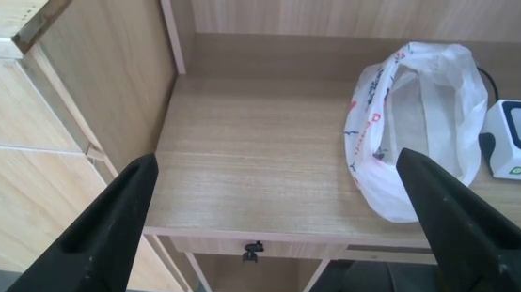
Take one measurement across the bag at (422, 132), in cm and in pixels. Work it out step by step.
True size ≈ 19.3 cm
Opposite edges: (344, 129), (477, 135)
Size in the image = √((477 - 344)² + (135 - 129)²) = 133 px
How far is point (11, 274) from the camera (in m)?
1.12
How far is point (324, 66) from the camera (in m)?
0.62
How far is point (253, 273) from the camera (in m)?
0.97
